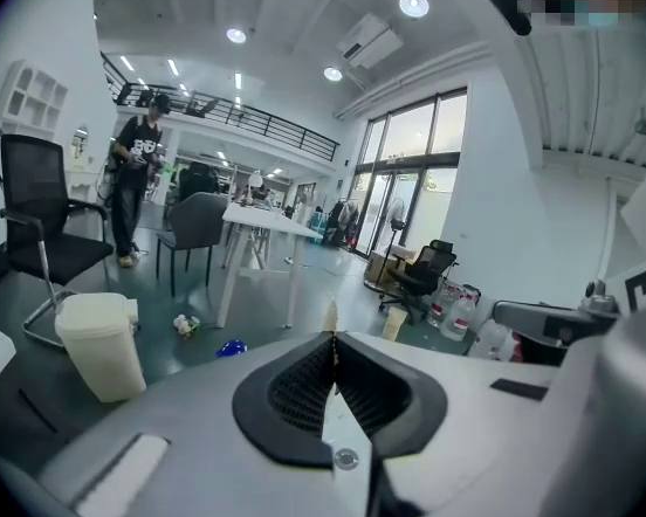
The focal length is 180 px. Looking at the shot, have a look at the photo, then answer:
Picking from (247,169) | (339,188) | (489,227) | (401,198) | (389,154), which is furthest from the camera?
(247,169)

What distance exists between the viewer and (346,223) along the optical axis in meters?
4.557

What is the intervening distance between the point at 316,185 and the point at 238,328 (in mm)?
6391

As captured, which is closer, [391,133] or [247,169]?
[391,133]

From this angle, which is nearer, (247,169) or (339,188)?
(339,188)

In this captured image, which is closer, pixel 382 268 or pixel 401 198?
pixel 382 268

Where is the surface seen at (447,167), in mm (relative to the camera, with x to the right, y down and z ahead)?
(2350, -1684, 2643)

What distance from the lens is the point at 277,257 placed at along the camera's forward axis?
2.781m

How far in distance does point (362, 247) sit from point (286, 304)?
3319 mm

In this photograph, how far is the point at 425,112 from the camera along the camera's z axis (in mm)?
2973

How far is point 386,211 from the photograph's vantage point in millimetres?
3909

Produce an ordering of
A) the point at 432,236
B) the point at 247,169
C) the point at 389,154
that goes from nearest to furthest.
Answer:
the point at 432,236 < the point at 389,154 < the point at 247,169

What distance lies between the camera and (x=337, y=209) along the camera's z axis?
15.704 feet

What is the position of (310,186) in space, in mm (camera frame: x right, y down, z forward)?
(-518, -2959, 6888)

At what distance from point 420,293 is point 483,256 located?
113.0 cm

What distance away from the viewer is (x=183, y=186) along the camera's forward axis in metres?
1.967

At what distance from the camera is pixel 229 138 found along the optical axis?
4074 mm

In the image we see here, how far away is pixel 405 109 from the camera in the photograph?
11.252 ft

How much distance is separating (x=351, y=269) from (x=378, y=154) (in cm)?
332.2

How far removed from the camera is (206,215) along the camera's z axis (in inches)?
41.62

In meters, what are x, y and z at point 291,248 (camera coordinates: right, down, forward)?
(-0.640, -0.202, 3.601)

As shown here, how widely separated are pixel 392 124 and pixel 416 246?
11.579ft

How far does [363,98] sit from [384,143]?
4.993 feet
